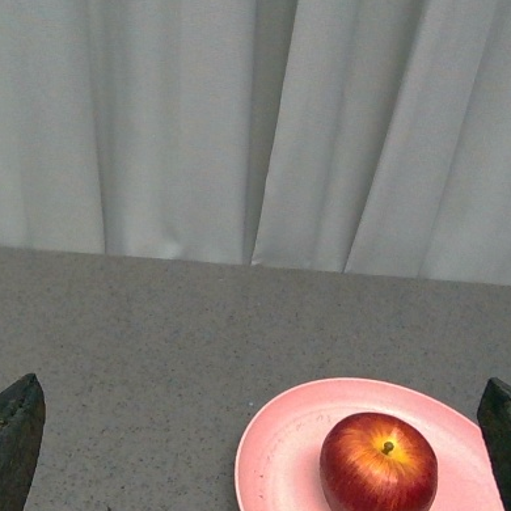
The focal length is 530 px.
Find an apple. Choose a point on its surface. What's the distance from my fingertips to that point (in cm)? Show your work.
Where the fingertips would meet: at (261, 393), depth: about 10.2 cm
Apple: at (376, 460), depth: about 35.1 cm
Forward = object depth - fingertip depth = 35.1 - 10.2 = 24.9 cm
Right of the fingertips: about 10.3 cm
Down from the fingertips: about 9.1 cm
Distance = sqrt(forward^2 + right^2 + down^2) = sqrt(24.9^2 + 10.3^2 + 9.1^2) = 28.4 cm
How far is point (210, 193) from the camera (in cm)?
66.5
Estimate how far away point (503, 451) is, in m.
0.091
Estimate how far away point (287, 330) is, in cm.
59.9
